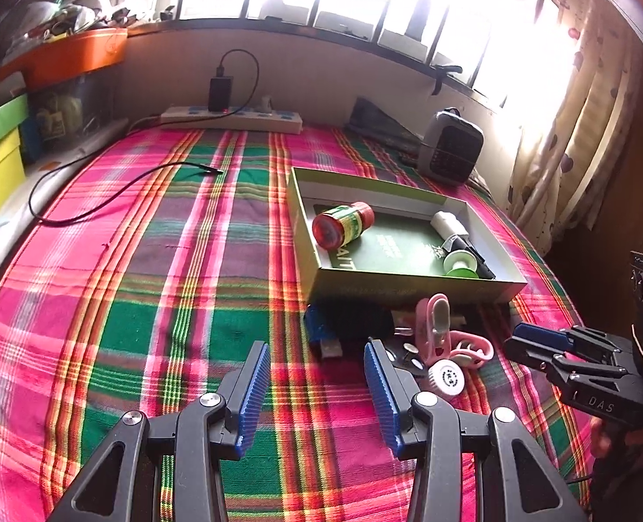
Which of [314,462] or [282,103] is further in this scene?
[282,103]

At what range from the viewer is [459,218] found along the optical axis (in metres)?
0.340

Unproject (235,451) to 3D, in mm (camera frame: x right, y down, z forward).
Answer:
(-24, 53, 59)

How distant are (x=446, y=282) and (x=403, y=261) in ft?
0.200

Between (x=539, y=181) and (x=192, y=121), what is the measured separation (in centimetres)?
77.3

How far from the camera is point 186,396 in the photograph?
12.0 centimetres

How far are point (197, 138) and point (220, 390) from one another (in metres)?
0.402

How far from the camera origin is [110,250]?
0.566 ft

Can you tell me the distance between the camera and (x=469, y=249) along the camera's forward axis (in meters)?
0.256

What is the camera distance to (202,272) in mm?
184

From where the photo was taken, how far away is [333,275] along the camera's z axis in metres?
0.163

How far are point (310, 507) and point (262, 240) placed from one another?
0.640ft

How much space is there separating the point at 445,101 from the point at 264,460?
28.84 inches

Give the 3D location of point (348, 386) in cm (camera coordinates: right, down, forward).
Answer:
(1.6, 7.5, 14.9)

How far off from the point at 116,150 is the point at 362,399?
0.440 meters

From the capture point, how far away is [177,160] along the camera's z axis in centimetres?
29.4

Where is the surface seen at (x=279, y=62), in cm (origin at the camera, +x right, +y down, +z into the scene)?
(-8.1, -40.4, 43.3)

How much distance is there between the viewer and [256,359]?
99 millimetres

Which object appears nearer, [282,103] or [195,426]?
[195,426]

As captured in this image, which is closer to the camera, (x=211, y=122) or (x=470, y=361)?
(x=470, y=361)

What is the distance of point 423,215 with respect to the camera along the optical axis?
32.3cm

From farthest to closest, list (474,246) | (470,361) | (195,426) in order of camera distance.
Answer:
(474,246) > (470,361) > (195,426)

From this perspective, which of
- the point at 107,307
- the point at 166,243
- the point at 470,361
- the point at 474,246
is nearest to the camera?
the point at 107,307
